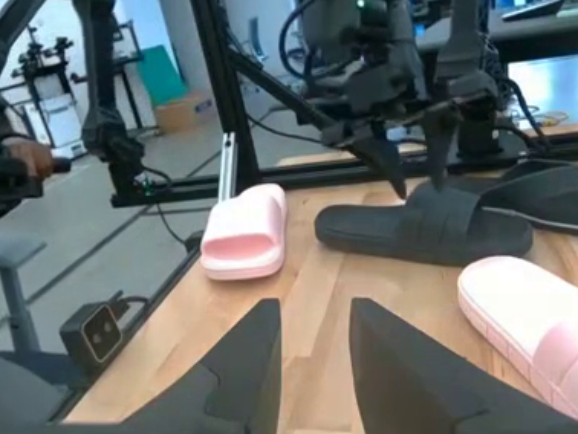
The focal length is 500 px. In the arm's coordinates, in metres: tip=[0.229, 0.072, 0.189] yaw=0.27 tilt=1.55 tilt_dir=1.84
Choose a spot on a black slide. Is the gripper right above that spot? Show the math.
Black slide: at (436, 231)
Where the gripper would land: below the image
Offset right in the image ≈ 0.120 m
Offset up in the image ≈ 0.368 m
Image right, in the arm's axes = (cos(yaw), sin(yaw)) = (cos(0.27), sin(0.27)) = (0.964, 0.267)
Image up, in the arm's axes = (-sin(yaw), cos(yaw)) = (-0.267, 0.964)
Move = offset right × image right + offset up × image up = 0.120 × (0.964, 0.267) + 0.368 × (-0.267, 0.964) = (0.017, 0.387) m
Target = tip + move = (0.229, 0.072) + (0.017, 0.387) = (0.246, 0.459) m
Length of the move = √(0.017² + 0.387²) = 0.387 m
Lined up (within 0.02 m)? 0.387 ≥ 0.02, so no
